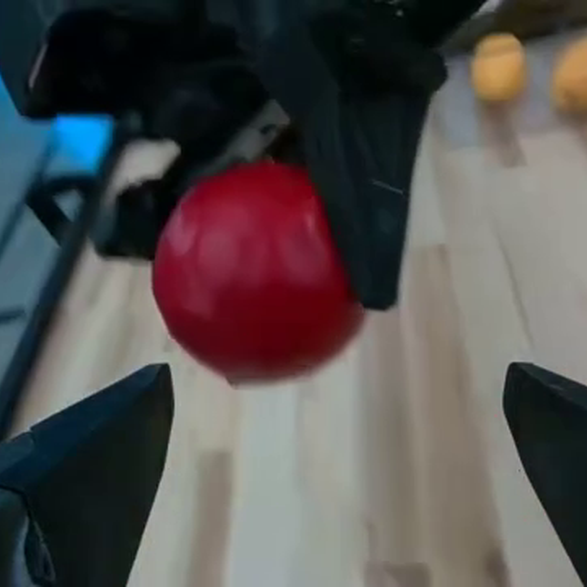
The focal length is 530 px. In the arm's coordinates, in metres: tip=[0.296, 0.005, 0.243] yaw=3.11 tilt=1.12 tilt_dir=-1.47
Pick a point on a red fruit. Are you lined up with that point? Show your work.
Red fruit: pixel (261, 310)
Going straight down, the gripper lands: below the picture
Gap right in the picture: about -0.021 m
Gap up in the picture: about 0.032 m
Picture right, in the arm's axes = (cos(yaw), sin(yaw)) = (cos(3.11), sin(3.11)) = (-1.000, 0.032)
Picture up, in the arm's axes = (-sin(yaw), cos(yaw)) = (-0.032, -1.000)
Move = gap right * picture right + gap up * picture up = -0.021 * (-1.000, 0.032) + 0.032 * (-0.032, -1.000) = (0.020, -0.033) m
New position = tip + move = (0.296, 0.005) + (0.020, -0.033) = (0.316, -0.028) m
Distance to move = sqrt(0.020^2 + (-0.033)^2) = 0.039 m
Lined up (within 0.02 m)? 0.039 >= 0.02, so no
